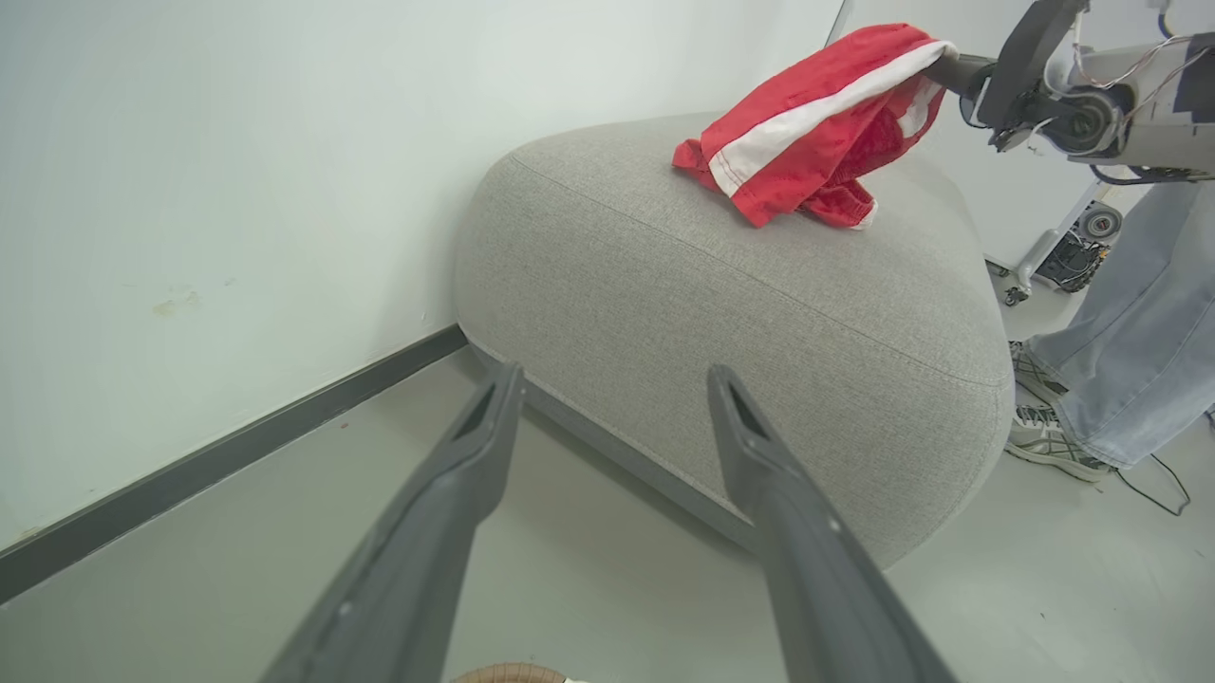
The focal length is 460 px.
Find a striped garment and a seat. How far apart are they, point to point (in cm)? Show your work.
Striped garment: pixel (808, 143), depth ≈ 37.5 cm
Seat: pixel (740, 314), depth ≈ 38.2 cm
Offset across the image ≈ 15.2 cm
Depth offset = 38.2 - 37.5 = 0.7 cm
Total distance = √(offset across the image² + depth offset²) = √(15.2² + 0.7²) = 15.2 cm
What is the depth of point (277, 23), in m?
0.31
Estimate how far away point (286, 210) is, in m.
0.38
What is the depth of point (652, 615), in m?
0.47
